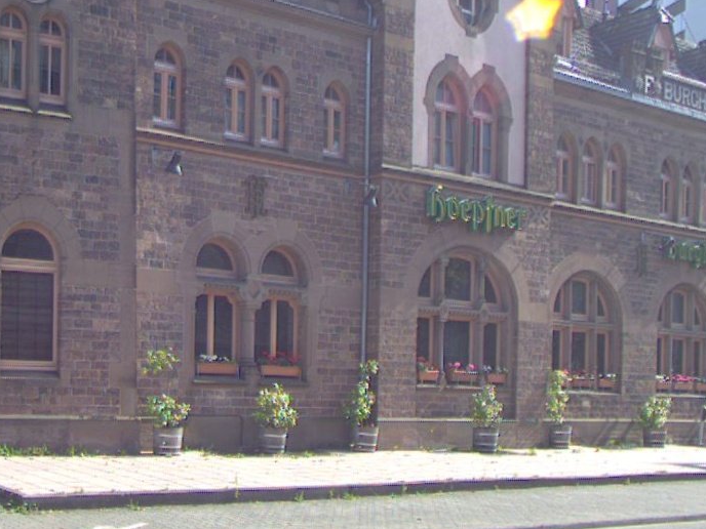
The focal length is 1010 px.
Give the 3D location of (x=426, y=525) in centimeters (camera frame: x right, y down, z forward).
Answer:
(80, 280, 1151)

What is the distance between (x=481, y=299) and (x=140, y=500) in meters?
12.2

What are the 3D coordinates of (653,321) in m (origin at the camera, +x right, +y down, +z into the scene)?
(7.22, 1.45, 27.33)

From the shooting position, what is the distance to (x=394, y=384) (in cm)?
2024

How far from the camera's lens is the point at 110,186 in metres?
16.2

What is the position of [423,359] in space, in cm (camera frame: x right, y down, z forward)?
(135, 186, 2111)

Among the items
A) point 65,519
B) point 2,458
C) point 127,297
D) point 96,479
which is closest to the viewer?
point 65,519

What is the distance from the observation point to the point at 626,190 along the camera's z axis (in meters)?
26.6

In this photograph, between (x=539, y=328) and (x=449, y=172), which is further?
(x=539, y=328)

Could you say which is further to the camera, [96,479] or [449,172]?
[449,172]

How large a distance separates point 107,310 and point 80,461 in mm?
3109

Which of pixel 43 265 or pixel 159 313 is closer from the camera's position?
pixel 43 265

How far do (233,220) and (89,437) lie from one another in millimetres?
4824

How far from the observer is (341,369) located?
65.1 feet

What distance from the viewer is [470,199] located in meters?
21.7

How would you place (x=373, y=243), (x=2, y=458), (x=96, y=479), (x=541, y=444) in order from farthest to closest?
1. (x=541, y=444)
2. (x=373, y=243)
3. (x=2, y=458)
4. (x=96, y=479)

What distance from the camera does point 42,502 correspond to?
10.9 meters

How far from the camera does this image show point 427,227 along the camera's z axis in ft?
69.0

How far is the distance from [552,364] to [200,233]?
934 centimetres

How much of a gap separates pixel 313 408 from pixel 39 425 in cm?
586

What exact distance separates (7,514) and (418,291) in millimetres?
12572

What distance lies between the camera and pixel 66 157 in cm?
1574

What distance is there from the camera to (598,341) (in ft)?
85.1
